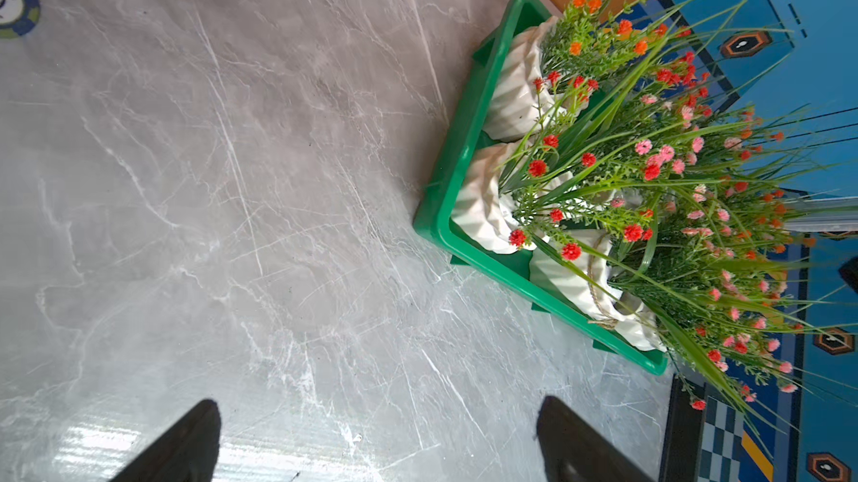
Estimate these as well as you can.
Along the gripper's pointing direction, would the blue poker chip at pixel 0,18 lie beyond a 30 centimetres advance? Yes or no?

no

Move the end effector until it points at the blue poker chip at pixel 0,18 — how far in each direction, sideways and vertical?

left: 22.7 centimetres; up: 10.6 centimetres

